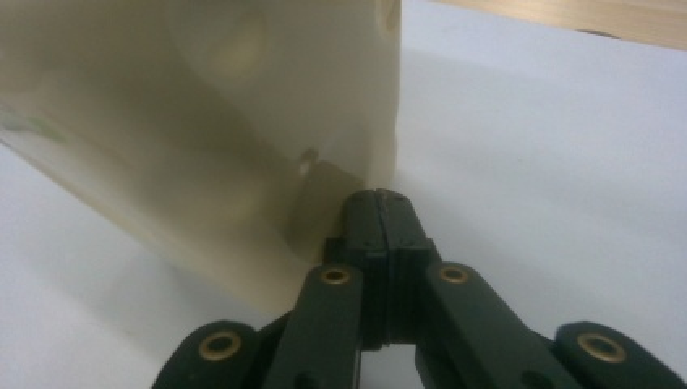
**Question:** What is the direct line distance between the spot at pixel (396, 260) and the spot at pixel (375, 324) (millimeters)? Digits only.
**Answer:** 15

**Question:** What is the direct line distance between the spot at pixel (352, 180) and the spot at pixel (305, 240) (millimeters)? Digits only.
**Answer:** 21

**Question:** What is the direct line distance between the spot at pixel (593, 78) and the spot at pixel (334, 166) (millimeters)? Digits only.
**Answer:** 158

